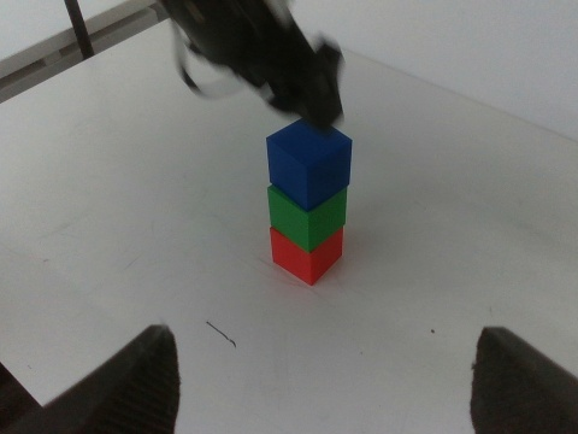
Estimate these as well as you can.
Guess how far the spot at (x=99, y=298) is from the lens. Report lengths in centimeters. Estimated at 51.3 cm.
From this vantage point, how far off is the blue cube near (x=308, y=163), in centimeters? Close to 40.8 cm.
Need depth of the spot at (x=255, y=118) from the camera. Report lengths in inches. Maybe 27.5 in.
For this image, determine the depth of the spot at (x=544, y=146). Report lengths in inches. I'd say 25.8 in.
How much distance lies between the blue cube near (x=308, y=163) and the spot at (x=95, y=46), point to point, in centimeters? Approximately 68.2 cm.
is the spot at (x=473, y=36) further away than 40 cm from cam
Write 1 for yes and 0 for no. 1
